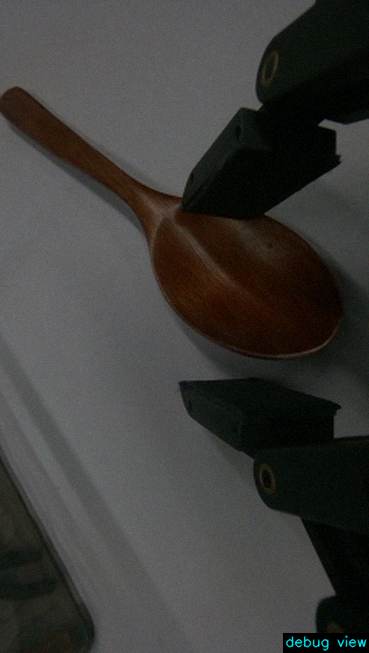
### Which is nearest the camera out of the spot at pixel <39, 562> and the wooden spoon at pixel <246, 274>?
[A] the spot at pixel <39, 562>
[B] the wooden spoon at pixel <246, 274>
B

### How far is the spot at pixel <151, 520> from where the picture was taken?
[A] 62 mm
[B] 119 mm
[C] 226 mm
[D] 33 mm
B

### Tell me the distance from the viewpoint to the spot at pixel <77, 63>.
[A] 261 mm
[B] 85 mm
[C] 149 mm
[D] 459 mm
C

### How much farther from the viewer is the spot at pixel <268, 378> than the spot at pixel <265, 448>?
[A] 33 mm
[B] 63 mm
A

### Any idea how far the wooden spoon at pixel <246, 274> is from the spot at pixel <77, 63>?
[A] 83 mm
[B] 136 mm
B

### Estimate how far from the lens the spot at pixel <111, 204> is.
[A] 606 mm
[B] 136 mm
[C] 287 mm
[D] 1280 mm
B

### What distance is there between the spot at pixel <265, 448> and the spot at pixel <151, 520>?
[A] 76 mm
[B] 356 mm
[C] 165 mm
A

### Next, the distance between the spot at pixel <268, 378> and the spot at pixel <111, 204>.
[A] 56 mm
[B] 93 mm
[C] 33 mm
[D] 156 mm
B

